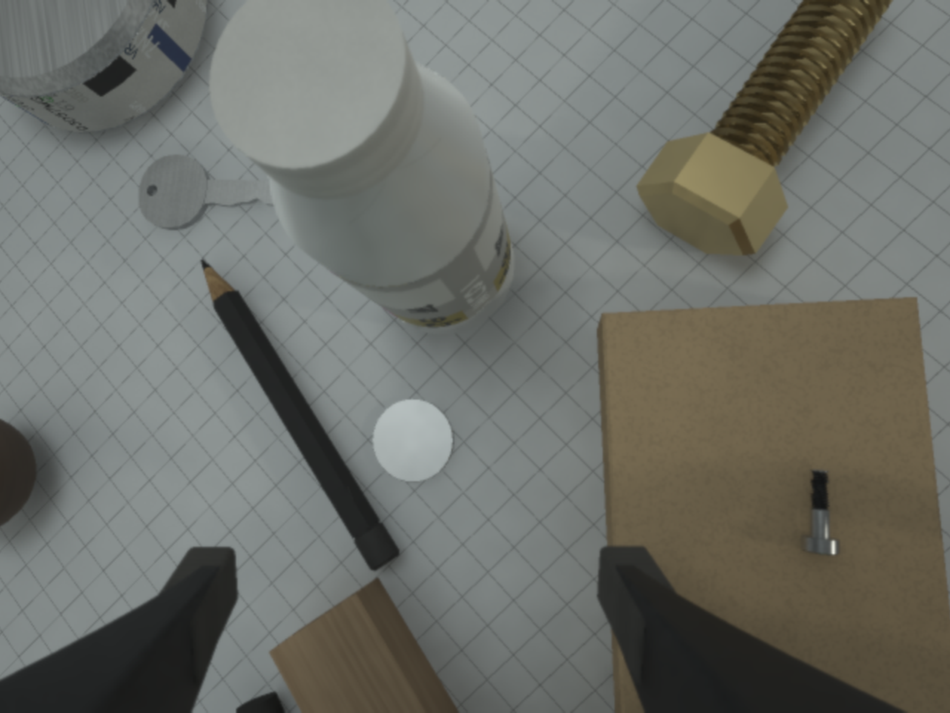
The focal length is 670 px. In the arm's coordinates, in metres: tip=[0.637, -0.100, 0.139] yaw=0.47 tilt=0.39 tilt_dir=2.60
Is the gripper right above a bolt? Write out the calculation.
Bolt: pixel (820, 519)
Going straight down, the gripper lands at: (466, 527)
Gap right in the image: about 0.085 m
Gap up in the image: about 0.008 m
Image right, in the arm's axes = (cos(yaw), sin(yaw)) = (cos(0.47), sin(0.47)) = (0.892, 0.453)
Image up, in the arm's axes = (-sin(yaw), cos(yaw)) = (-0.453, 0.892)
Move = gap right * image right + gap up * image up = 0.085 * (0.892, 0.453) + 0.008 * (-0.453, 0.892) = (0.072, 0.046) m
Target = tip + move = (0.637, -0.100) + (0.072, 0.046) = (0.709, -0.054) m
Length of the move = sqrt(0.072^2 + 0.046^2) = 0.085 m
Lined up (within 0.02 m)? 0.085 >= 0.02, so no
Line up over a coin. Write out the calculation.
Coin: pixel (413, 440)
Going straight down, the gripper lands at: (466, 527)
Gap right in the image: about -0.015 m
Gap up in the image: about 0.026 m
Image right, in the arm's axes = (cos(yaw), sin(yaw)) = (cos(0.47), sin(0.47)) = (0.892, 0.453)
Image up, in the arm's axes = (-sin(yaw), cos(yaw)) = (-0.453, 0.892)
Move = gap right * image right + gap up * image up = -0.015 * (0.892, 0.453) + 0.026 * (-0.453, 0.892) = (-0.025, 0.016) m
Target = tip + move = (0.637, -0.100) + (-0.025, 0.016) = (0.612, -0.084) m
Length of the move = sqrt((-0.025)^2 + 0.016^2) = 0.030 m
Lined up before the move (within 0.02 m)? 0.030 >= 0.02, so no
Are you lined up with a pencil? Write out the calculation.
Pencil: pixel (302, 424)
Going straight down, the gripper lands at: (466, 527)
Gap right in the image: about -0.049 m
Gap up in the image: about 0.030 m
Image right, in the arm's axes = (cos(yaw), sin(yaw)) = (cos(0.47), sin(0.47)) = (0.892, 0.453)
Image up, in the arm's axes = (-sin(yaw), cos(yaw)) = (-0.453, 0.892)
Move = gap right * image right + gap up * image up = -0.049 * (0.892, 0.453) + 0.030 * (-0.453, 0.892) = (-0.057, 0.005) m
Target = tip + move = (0.637, -0.100) + (-0.057, 0.005) = (0.580, -0.095) m
Length of the move = sqrt((-0.057)^2 + 0.005^2) = 0.057 m
Lined up (within 0.02 m)? 0.057 >= 0.02, so no
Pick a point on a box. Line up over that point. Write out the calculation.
Box: pixel (744, 482)
Going straight down, the gripper lands at: (466, 527)
Gap right in the image: about 0.071 m
Gap up in the image: about 0.016 m
Image right, in the arm's axes = (cos(yaw), sin(yaw)) = (cos(0.47), sin(0.47)) = (0.892, 0.453)
Image up, in the arm's axes = (-sin(yaw), cos(yaw)) = (-0.453, 0.892)
Move = gap right * image right + gap up * image up = 0.071 * (0.892, 0.453) + 0.016 * (-0.453, 0.892) = (0.056, 0.046) m
Target = tip + move = (0.637, -0.100) + (0.056, 0.046) = (0.693, -0.054) m
Length of the move = sqrt(0.056^2 + 0.046^2) = 0.072 m
Lined up before the move (within 0.02 m)? 0.072 >= 0.02, so no
